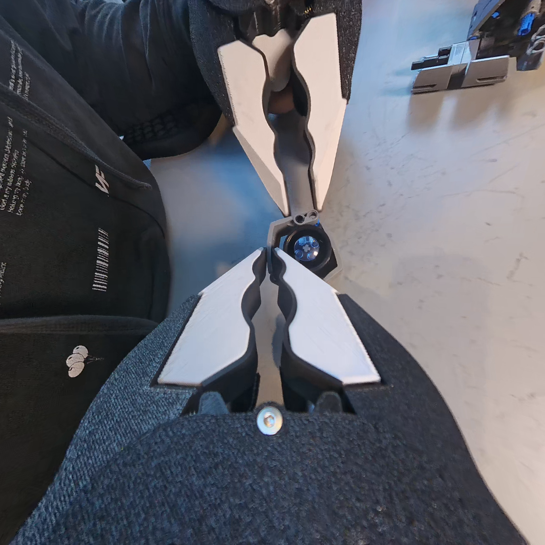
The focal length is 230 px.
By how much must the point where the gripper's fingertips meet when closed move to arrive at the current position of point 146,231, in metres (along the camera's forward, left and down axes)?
(0.071, 0.123, -0.025)

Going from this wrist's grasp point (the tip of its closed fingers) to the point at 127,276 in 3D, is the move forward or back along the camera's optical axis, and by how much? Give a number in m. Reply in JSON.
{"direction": "forward", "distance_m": 0.042}

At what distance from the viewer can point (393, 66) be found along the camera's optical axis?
0.655ft

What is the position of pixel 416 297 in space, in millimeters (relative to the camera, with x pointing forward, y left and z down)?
(142, -89, 15)

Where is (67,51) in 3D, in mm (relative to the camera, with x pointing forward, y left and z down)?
(229, 206, -222)

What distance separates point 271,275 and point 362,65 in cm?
22.6

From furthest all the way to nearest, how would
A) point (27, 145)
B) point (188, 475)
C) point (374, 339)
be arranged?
point (27, 145) > point (374, 339) > point (188, 475)

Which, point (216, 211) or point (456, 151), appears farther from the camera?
point (216, 211)

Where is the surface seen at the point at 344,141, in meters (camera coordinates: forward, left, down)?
(0.198, -0.062, -0.113)

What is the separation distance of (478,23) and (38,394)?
1.162 feet

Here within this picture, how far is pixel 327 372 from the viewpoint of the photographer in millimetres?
66

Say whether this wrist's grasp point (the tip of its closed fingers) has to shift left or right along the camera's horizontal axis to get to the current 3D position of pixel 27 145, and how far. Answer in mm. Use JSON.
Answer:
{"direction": "left", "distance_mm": 152}

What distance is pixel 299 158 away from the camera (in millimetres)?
212

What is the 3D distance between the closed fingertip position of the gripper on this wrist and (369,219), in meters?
0.08

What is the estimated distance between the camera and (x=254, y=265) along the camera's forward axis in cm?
11.8

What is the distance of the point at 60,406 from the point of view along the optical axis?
133 mm

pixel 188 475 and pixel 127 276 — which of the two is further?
pixel 127 276

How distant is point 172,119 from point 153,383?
0.32 metres

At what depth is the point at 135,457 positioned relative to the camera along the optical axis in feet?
0.15

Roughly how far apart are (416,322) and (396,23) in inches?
10.72

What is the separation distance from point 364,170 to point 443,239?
0.258 feet

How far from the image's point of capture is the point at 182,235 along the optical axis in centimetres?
24.5

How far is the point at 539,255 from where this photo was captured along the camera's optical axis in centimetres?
12.5

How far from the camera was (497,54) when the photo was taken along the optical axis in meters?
0.15

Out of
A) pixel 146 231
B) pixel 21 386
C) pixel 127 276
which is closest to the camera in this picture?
pixel 21 386

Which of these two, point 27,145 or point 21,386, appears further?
point 27,145

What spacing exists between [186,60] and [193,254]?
19.1cm
